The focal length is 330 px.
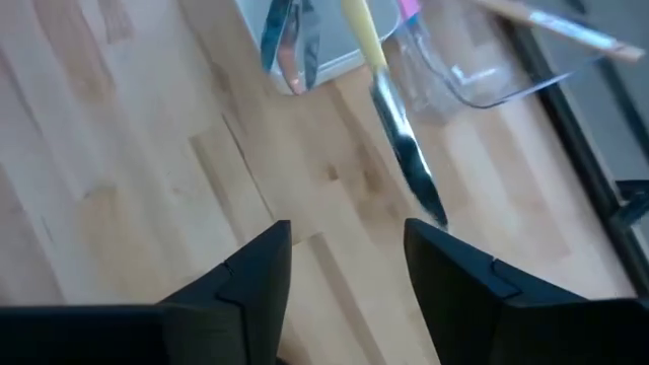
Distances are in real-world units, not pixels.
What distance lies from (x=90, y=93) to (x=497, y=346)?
42.2cm

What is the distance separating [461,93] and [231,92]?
27.2 centimetres

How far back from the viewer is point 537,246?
1.296 feet

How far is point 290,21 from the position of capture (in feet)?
1.030

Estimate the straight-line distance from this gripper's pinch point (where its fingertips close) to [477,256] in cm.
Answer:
4.0

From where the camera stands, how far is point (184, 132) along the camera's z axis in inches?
14.13

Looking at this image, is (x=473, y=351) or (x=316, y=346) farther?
(x=316, y=346)

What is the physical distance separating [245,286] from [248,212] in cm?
30.4

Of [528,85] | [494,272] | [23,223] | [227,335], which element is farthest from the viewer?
[528,85]

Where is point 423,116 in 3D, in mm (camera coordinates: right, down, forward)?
(118, -76, 391)

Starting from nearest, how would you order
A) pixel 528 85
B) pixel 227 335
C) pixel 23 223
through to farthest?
pixel 227 335 < pixel 23 223 < pixel 528 85

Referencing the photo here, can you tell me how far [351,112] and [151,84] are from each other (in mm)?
223

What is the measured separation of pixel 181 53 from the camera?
365 mm

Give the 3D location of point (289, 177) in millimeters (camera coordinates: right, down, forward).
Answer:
(-38, -2, 368)

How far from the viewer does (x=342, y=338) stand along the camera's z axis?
360 millimetres

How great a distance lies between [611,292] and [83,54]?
2.206 ft

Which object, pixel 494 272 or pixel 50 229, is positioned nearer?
pixel 494 272

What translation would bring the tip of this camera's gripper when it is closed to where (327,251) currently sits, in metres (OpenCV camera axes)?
(-0.007, 0.061, 0.257)

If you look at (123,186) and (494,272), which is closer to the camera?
(494,272)

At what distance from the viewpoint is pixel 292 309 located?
1.169 feet

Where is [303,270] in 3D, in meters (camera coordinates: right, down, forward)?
(-0.022, 0.098, 0.361)

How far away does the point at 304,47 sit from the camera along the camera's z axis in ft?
1.006

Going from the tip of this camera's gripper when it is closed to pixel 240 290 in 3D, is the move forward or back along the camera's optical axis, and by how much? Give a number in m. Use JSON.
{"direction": "back", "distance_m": 0.047}

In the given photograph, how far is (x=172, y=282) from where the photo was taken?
34.5 cm

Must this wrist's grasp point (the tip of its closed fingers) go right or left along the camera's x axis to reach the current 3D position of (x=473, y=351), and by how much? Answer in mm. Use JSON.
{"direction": "right", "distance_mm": 21}

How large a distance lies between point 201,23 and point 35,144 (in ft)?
0.705

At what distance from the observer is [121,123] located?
1.154ft
